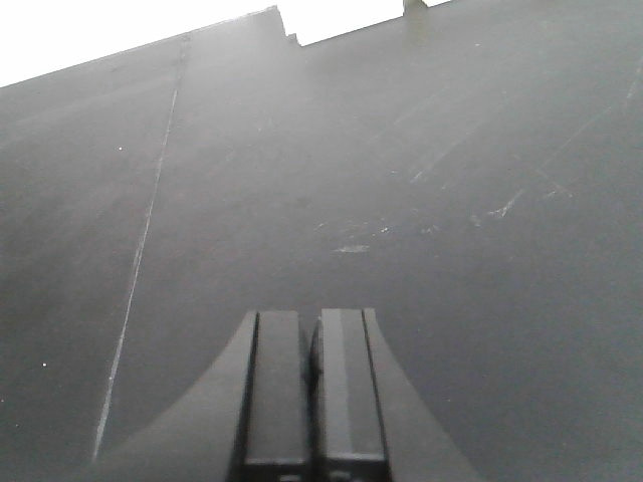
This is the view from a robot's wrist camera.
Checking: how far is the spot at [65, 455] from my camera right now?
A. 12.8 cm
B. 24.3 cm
B.
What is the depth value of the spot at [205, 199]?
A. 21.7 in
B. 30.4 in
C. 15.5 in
C.
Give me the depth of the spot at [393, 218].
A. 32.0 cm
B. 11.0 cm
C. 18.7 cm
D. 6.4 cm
A.
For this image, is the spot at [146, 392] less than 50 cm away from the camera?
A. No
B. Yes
B.
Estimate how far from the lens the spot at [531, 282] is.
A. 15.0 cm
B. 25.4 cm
B.
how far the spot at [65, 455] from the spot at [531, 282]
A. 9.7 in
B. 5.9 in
A.
